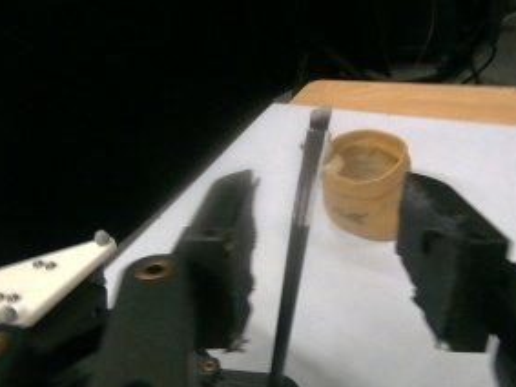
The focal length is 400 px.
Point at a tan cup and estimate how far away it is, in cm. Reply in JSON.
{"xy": [367, 165], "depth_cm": 37.6}
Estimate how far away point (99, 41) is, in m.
1.083
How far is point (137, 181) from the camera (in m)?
1.299
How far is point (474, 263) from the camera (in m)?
0.072
